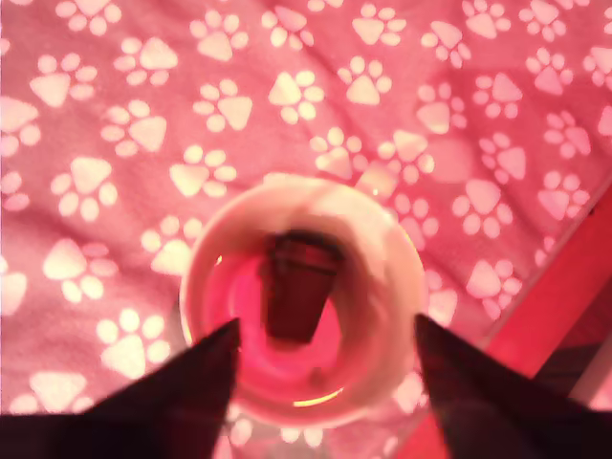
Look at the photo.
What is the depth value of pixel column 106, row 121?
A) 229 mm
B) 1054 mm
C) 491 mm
A
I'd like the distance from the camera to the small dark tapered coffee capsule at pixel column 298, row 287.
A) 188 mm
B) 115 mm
A
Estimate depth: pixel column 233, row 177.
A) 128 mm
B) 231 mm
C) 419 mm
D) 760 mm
B
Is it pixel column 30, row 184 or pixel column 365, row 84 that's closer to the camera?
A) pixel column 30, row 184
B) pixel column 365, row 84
A
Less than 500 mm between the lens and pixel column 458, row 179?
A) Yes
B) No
A
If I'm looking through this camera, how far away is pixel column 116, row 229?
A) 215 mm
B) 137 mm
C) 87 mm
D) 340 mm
A
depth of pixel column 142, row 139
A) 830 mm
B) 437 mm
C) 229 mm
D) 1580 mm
C
